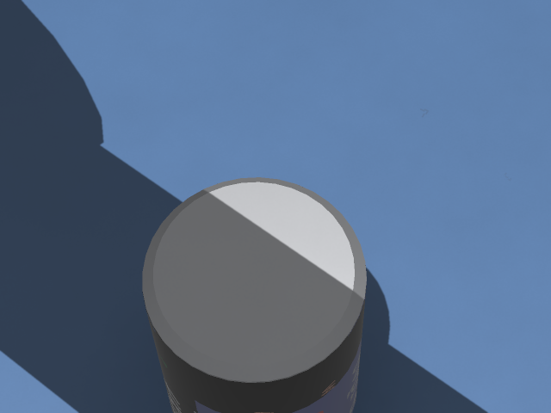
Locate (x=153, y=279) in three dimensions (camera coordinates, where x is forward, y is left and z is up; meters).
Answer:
(0.459, 0.040, -0.024)

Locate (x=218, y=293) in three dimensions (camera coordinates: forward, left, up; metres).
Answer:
(0.456, 0.019, -0.028)

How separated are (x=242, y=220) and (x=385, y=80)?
17.6 cm

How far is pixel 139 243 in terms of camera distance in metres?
0.588

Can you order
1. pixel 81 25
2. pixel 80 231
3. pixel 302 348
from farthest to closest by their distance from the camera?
1. pixel 81 25
2. pixel 80 231
3. pixel 302 348

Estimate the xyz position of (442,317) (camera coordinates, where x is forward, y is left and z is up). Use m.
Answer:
(0.570, -0.068, -0.045)

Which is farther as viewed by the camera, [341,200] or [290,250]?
[341,200]

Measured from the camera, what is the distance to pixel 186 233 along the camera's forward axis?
0.467m

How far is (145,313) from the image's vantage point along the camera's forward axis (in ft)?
1.880

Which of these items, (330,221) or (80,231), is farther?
(80,231)

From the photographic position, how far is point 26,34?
637mm

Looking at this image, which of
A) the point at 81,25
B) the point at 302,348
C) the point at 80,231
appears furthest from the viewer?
the point at 81,25

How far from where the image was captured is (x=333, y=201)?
1.952 ft

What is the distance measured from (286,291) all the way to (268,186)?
1.54 inches

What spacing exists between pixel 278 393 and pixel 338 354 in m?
0.023

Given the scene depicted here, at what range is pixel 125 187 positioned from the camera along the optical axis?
60.0cm

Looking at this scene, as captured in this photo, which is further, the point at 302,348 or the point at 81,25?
the point at 81,25

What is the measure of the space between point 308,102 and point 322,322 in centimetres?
18.6

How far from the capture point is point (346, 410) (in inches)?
20.70

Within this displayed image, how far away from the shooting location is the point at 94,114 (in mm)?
617

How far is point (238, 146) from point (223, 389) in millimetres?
174

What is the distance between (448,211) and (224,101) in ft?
0.361

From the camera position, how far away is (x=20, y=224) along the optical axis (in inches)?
23.35
